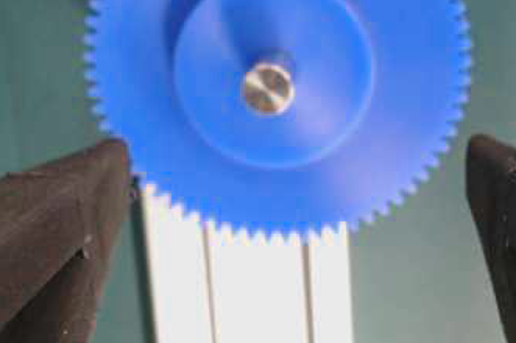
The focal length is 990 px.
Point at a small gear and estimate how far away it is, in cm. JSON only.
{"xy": [278, 44], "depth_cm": 25.1}
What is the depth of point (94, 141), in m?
0.33
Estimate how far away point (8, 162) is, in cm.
32.8
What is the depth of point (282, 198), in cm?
27.0
